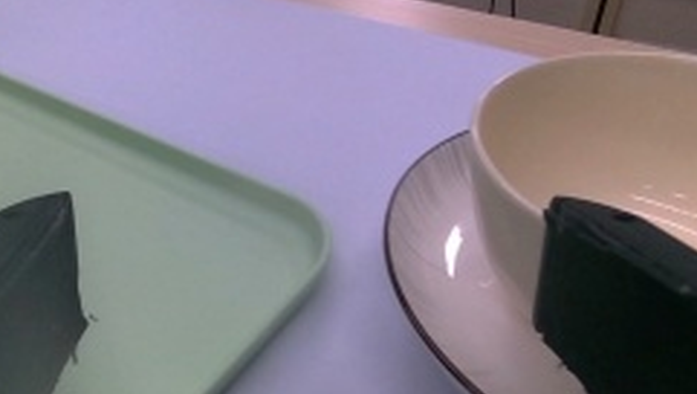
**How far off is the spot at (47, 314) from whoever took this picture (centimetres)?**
7.7 cm, roughly.

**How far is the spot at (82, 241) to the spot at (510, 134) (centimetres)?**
The distance is about 17.3 cm.

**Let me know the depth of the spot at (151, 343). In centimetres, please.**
That's 21.3 cm.

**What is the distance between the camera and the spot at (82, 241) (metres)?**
About 0.251 m from the camera.

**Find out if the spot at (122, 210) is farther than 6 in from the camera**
Yes.

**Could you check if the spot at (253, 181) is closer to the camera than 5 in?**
No.

